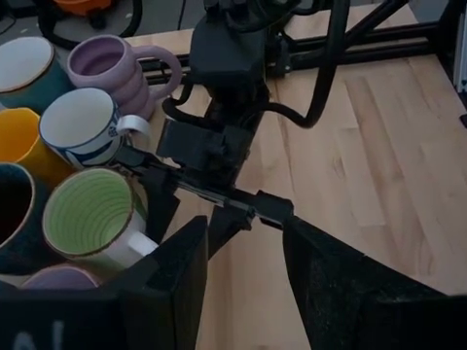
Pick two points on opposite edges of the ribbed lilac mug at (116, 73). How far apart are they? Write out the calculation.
True size ≈ 13.9 cm
Opposite edges: (67, 62), (175, 88)
Apparent size = sqrt((175 - 67)^2 + (88 - 62)^2) = 111 px
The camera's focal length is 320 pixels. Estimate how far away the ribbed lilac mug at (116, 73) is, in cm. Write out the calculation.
Distance = focal length * true size / apparent size = 320 * 13.9 / 111 = 40.1 cm
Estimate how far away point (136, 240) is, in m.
0.27
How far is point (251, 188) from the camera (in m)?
0.55
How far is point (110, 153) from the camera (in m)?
0.34
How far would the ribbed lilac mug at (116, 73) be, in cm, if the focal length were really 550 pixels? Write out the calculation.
Distance = focal length * true size / apparent size = 550 * 13.9 / 111 = 68.9 cm
